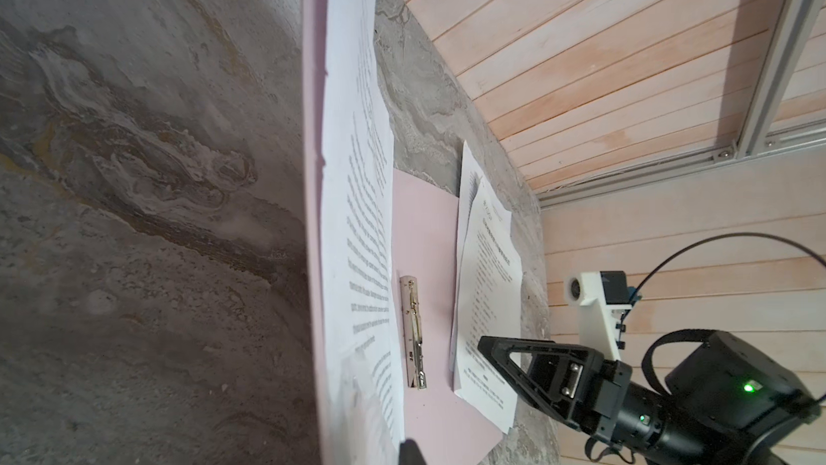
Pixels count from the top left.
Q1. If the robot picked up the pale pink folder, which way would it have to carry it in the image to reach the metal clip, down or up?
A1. up

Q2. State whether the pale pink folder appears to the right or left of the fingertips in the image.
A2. right

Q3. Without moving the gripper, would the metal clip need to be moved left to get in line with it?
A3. yes

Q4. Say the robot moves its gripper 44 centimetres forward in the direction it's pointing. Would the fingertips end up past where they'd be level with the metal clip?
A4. yes

